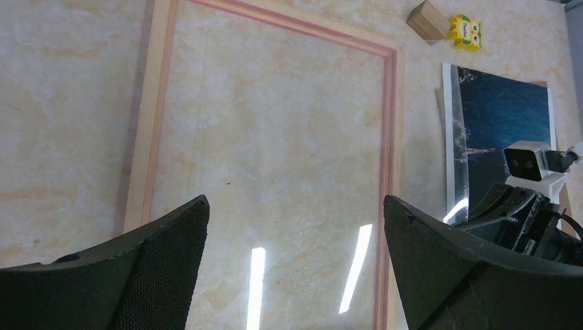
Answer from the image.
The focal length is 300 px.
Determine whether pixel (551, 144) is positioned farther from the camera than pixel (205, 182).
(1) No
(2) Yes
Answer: 2
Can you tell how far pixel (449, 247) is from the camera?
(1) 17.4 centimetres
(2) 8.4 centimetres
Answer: 2
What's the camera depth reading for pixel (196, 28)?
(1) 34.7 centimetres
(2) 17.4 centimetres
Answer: 1
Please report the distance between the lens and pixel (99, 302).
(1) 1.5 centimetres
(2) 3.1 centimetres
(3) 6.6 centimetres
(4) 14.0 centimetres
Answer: 3
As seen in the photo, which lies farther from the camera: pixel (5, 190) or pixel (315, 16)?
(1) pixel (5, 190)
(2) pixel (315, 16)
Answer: 2
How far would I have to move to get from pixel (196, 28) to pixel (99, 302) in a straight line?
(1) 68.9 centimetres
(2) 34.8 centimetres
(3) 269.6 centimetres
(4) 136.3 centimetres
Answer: 2
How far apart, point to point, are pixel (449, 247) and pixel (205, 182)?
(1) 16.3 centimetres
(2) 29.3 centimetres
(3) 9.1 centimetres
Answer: 2
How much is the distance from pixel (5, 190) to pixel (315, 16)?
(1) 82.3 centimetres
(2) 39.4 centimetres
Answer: 2
